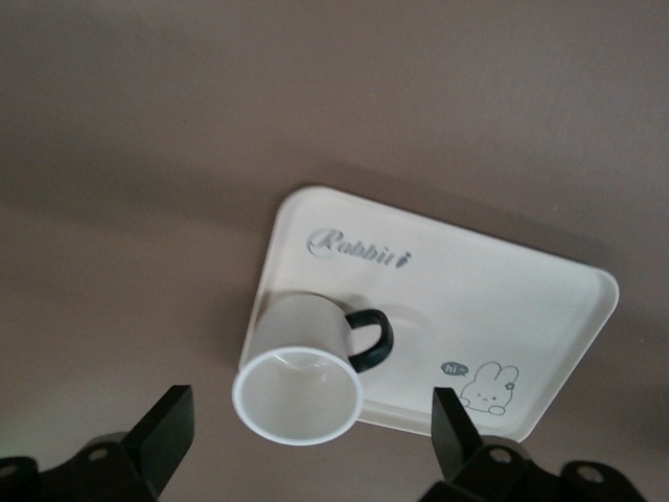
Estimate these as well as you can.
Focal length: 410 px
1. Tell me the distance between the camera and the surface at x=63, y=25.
27.6 centimetres
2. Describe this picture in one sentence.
A white mug with a dark handle lies tipped over on a white rabbit-themed tray on a plain brownish surface, with two black gripper fingers at the bottom of the view.
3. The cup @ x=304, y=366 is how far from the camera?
39.4 centimetres
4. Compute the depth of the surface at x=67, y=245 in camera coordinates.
34.2 centimetres
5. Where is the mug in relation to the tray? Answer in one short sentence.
The mug is on the tray, with its rim sticking out past the edge.
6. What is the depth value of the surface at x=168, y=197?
32.6 centimetres
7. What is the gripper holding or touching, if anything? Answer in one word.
Nothing
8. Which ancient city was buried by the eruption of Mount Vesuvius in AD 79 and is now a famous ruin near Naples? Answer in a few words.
Pompeii
